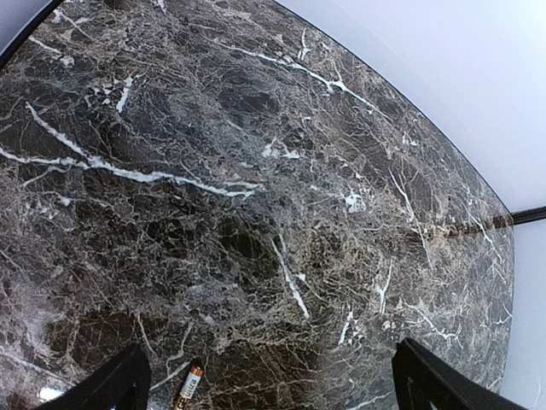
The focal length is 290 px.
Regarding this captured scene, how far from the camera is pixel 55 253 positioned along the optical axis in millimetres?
181

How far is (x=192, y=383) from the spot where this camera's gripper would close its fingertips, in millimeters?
154

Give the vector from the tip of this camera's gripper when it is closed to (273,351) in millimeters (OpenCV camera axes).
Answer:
(5, 80, 155)

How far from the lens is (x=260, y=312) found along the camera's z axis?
0.821 feet

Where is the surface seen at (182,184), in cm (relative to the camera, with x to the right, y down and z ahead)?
(-7.1, -1.8, 24.1)

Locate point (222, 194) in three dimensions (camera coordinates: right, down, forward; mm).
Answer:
(-38, -10, 257)

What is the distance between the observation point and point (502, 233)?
0.594m

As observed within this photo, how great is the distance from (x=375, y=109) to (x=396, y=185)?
116 mm

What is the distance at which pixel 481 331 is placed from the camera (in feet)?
1.484

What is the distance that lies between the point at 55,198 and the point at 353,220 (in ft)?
0.979

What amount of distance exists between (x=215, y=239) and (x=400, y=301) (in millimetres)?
256

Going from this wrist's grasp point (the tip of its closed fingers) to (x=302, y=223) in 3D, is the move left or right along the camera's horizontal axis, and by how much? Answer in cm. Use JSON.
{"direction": "right", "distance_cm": 3.4}

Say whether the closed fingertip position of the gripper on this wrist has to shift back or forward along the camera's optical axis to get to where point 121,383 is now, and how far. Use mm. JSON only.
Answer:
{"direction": "back", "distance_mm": 22}

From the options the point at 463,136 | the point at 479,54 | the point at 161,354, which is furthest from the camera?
the point at 463,136

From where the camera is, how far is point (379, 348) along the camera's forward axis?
0.308m

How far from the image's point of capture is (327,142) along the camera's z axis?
33.0cm

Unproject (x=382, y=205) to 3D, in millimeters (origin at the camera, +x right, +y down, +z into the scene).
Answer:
(149, -1, 355)

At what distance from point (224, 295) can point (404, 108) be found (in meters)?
0.415

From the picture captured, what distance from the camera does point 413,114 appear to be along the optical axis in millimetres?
450

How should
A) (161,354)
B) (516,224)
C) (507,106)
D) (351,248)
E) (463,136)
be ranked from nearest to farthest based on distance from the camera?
(161,354) → (351,248) → (507,106) → (463,136) → (516,224)

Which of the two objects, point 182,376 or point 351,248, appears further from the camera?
point 351,248

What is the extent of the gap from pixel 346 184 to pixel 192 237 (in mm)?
188

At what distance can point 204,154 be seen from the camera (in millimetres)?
257

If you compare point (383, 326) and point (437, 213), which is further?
point (437, 213)

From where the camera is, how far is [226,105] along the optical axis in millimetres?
277

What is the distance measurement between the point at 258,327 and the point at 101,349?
5.34 inches

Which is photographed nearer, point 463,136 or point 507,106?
point 507,106
